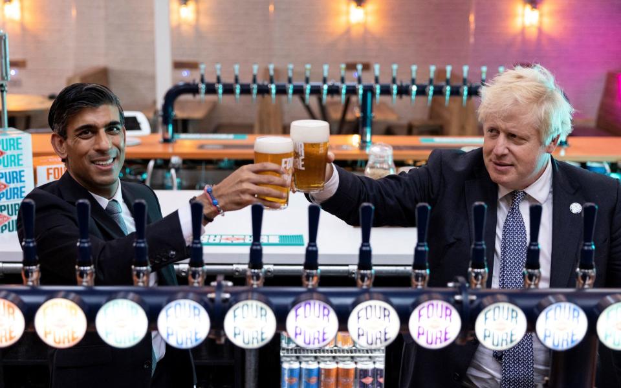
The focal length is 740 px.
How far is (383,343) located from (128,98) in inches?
293

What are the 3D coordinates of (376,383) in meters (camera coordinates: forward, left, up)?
(2.96, -0.26, -0.76)

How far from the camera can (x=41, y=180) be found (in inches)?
128

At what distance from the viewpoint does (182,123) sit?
8203 millimetres

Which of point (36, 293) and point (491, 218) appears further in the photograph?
point (491, 218)

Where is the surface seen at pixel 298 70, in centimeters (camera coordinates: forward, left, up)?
(841, 14, 140)

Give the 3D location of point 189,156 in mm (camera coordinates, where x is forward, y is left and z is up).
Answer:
(5195, 849, 262)

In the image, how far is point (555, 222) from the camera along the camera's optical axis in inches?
77.1

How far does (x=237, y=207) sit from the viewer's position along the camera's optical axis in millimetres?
1682

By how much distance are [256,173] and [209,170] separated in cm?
374

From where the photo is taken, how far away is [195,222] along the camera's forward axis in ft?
4.81

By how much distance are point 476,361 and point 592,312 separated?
1.87 feet

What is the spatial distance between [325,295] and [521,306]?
378 mm

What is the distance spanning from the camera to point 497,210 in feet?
6.64

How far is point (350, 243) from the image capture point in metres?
2.93

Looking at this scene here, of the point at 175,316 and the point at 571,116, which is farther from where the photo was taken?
the point at 571,116

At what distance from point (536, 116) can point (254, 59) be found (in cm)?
662

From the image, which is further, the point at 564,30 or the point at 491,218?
the point at 564,30

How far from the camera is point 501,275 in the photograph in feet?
6.36

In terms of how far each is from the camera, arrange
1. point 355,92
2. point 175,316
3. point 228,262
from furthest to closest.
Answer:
point 355,92 → point 228,262 → point 175,316

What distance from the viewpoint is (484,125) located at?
6.60 feet

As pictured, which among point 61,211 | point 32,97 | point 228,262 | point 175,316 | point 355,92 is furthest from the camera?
point 32,97

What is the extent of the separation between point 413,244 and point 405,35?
5686 millimetres
